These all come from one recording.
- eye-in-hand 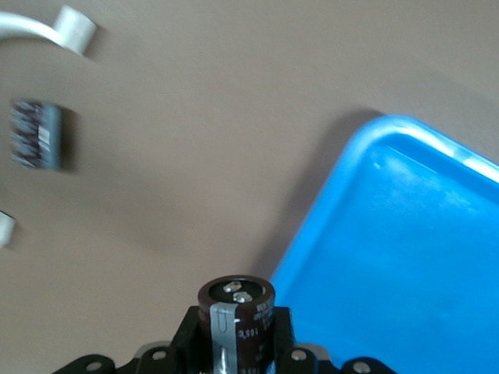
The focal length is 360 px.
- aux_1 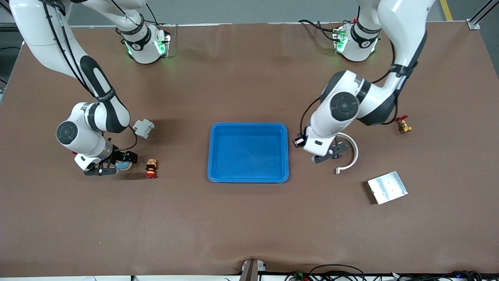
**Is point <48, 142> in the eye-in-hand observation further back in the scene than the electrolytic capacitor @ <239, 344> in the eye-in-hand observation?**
Yes.

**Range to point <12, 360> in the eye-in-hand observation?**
33.7 cm.

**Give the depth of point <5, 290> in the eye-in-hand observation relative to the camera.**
32.1 cm.

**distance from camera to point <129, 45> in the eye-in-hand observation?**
27.3 cm.

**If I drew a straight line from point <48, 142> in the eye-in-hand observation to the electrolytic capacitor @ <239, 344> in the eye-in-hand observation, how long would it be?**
21.5 cm.

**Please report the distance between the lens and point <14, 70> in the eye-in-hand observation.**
27.8 cm.

